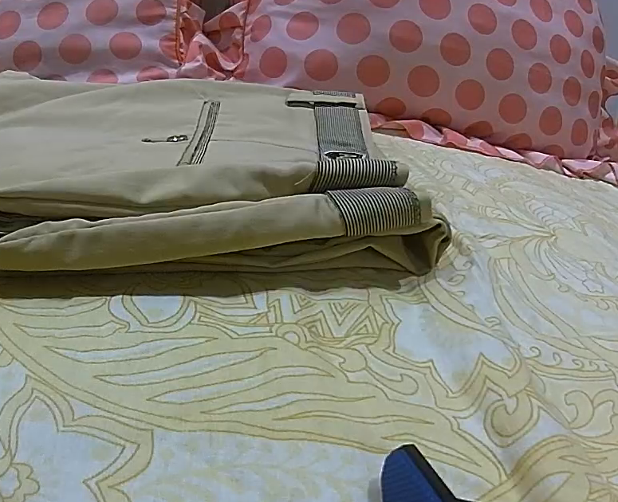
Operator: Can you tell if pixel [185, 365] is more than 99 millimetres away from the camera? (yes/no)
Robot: yes
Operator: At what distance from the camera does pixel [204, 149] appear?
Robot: about 25.3 centimetres
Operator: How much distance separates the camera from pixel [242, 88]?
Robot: about 34.7 centimetres
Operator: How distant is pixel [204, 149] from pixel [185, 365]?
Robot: about 14.4 centimetres
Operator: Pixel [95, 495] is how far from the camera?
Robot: about 9.8 centimetres
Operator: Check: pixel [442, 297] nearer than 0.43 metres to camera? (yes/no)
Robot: yes
